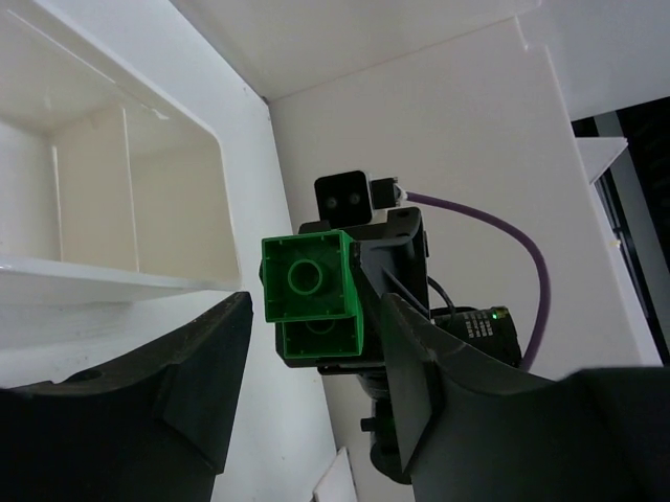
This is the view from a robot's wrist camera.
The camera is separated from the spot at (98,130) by 27.9 cm.
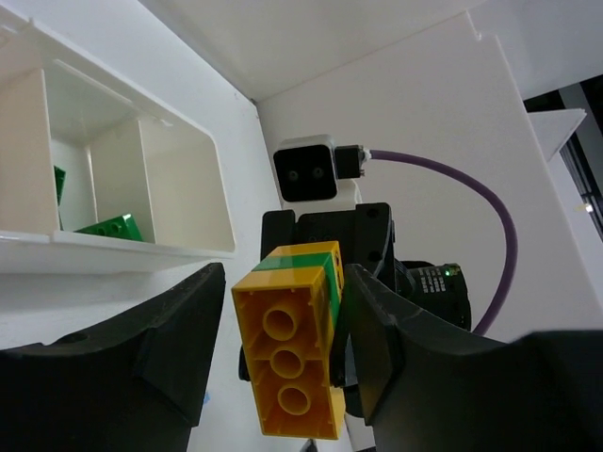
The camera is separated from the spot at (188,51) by 62.0 cm.
